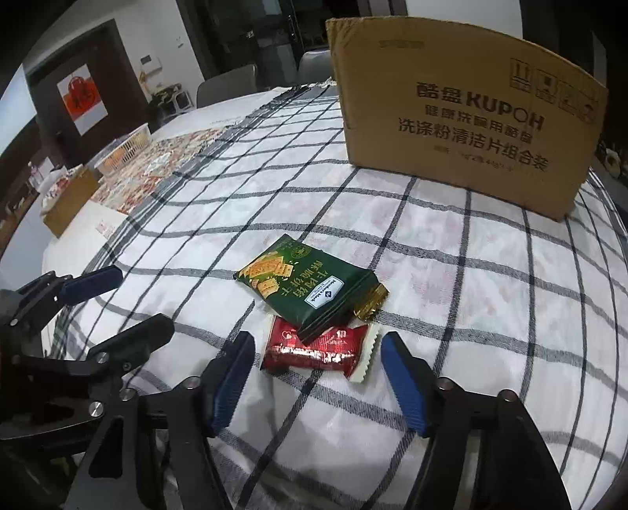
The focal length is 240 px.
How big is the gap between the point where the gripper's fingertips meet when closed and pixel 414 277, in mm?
72

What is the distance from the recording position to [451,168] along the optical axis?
0.581ft

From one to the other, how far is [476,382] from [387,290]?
0.257 feet

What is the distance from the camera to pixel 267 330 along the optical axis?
0.480 feet

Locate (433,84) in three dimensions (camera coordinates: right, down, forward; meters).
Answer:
(0.085, -0.135, 0.123)

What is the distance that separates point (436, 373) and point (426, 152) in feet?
0.571

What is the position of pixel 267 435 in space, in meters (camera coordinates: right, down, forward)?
(-0.028, 0.091, 0.108)

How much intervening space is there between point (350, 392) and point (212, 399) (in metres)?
0.075

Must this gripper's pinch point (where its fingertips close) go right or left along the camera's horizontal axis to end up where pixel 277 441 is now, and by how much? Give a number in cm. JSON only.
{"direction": "left", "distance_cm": 2.3}

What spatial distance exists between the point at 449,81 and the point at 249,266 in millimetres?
199

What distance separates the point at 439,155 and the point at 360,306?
0.149m

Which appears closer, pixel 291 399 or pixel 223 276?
pixel 291 399

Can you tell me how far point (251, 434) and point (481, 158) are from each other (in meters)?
0.258

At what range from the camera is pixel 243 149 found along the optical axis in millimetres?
321

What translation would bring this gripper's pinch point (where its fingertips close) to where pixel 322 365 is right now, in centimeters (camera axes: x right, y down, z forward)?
(0.1, 1.2, -1.3)

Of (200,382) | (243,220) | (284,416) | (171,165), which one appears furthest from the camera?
(171,165)

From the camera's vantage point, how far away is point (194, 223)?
0.233m

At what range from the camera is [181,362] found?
5.60 inches

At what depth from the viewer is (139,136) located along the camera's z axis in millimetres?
593

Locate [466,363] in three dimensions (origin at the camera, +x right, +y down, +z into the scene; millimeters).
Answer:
(83, 52, 110)

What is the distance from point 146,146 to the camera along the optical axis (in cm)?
62.0

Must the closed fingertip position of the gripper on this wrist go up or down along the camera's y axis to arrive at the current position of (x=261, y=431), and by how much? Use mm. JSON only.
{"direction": "down", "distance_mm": 53}

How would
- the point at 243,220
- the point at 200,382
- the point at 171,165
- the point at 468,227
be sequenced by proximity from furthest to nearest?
1. the point at 171,165
2. the point at 243,220
3. the point at 468,227
4. the point at 200,382

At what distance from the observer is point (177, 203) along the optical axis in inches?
10.70

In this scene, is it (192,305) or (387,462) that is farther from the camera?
(192,305)

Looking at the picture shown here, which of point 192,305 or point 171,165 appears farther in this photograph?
point 171,165

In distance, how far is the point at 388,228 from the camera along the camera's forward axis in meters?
0.176
